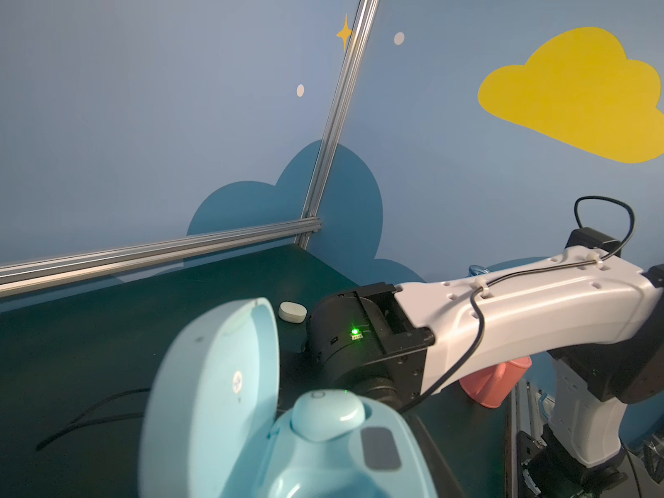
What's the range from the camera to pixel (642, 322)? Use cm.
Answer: 21.1 centimeters.
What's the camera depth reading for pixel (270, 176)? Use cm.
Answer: 73.9 centimeters.
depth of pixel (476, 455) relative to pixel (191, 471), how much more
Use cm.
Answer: 39.6 centimeters.
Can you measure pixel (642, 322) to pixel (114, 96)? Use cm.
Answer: 65.0 centimeters.
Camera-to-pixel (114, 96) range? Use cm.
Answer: 42.9 centimeters.
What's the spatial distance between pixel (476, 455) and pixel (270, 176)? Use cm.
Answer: 71.0 centimeters.
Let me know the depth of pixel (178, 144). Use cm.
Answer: 52.4 centimeters.
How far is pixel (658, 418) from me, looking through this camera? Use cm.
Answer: 57.9 centimeters.
